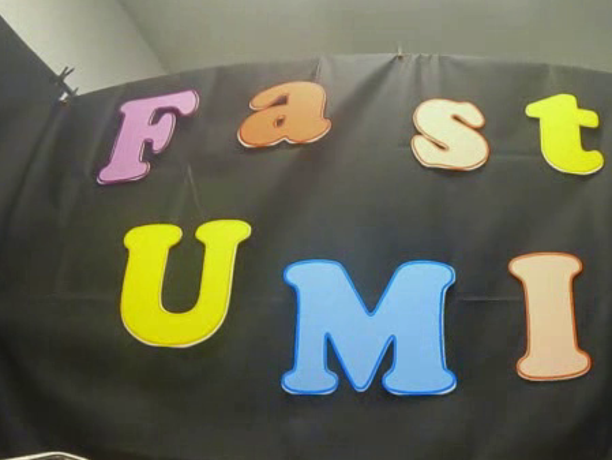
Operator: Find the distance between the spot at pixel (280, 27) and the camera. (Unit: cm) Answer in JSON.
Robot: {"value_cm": 211.7}
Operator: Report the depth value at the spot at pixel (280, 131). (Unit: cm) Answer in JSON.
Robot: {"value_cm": 109.1}
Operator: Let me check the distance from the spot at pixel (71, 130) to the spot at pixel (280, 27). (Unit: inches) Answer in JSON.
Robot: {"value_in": 52.8}
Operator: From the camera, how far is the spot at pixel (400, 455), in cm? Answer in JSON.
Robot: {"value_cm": 71.1}
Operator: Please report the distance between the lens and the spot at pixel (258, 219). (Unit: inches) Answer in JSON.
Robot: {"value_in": 38.8}
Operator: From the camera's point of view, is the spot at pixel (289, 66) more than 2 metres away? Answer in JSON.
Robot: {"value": false}
